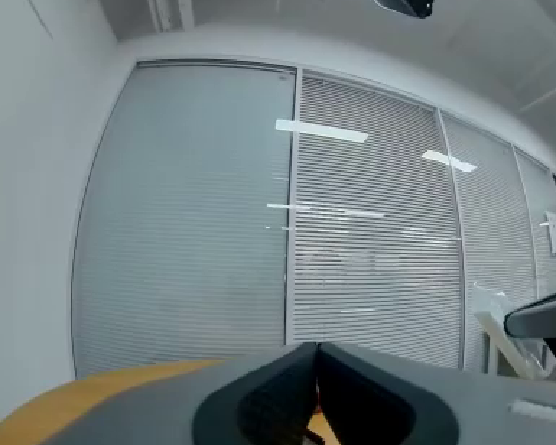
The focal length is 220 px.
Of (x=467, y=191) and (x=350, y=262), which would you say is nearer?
(x=350, y=262)

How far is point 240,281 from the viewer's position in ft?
3.199

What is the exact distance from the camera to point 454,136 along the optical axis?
1.341 meters

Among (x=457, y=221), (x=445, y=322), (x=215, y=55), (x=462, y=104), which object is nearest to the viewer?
(x=445, y=322)

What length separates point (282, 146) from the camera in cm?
116.0

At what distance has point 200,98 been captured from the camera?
1205mm

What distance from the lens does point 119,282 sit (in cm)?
92.9

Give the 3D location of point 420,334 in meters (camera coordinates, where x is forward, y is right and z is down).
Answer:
(0.955, 0.781, 0.627)

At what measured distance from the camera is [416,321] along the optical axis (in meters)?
0.972

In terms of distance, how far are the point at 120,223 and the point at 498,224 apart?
251.0 centimetres

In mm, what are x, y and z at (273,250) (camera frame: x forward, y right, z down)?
(1019, -22, 132)

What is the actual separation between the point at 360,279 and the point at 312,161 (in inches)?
26.49

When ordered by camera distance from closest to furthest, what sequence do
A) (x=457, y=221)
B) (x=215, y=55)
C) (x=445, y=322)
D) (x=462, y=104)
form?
(x=445, y=322), (x=457, y=221), (x=215, y=55), (x=462, y=104)

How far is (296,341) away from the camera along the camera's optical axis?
0.914 metres

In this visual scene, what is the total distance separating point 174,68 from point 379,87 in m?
1.403

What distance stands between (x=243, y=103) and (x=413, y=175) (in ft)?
3.695

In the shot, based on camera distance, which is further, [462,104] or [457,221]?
[462,104]

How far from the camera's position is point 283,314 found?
948 millimetres

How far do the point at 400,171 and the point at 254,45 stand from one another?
52.73 inches

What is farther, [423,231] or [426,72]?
[426,72]

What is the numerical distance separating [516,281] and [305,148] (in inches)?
77.23

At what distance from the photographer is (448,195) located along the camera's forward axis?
1.191 metres

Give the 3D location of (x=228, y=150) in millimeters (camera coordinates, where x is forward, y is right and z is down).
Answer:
(1131, -261, -373)
